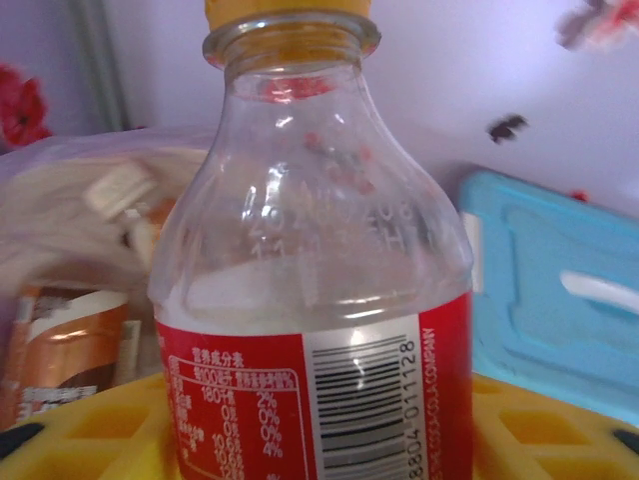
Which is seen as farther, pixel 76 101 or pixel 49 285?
pixel 76 101

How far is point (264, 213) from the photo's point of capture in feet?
0.22

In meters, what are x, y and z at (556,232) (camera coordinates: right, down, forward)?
(0.264, -0.008, 0.434)

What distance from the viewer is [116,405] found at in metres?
0.07

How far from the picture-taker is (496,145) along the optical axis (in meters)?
0.46

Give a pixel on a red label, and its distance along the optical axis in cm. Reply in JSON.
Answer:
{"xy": [235, 410], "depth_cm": 5.9}

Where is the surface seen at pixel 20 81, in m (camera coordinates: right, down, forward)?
(-0.287, -0.152, 0.373)

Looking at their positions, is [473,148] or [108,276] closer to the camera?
[108,276]

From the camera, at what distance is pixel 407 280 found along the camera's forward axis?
0.06 meters

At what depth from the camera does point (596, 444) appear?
6.2 centimetres

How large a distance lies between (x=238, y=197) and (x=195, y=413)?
0.04 m

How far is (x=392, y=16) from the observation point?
36.8cm

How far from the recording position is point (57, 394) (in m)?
0.21

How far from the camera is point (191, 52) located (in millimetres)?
441

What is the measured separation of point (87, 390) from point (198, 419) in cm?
20.0

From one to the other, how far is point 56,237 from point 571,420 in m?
0.25

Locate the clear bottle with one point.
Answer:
(315, 251)

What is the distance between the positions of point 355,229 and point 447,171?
48.3 cm

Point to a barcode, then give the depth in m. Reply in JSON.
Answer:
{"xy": [359, 401], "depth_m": 0.057}
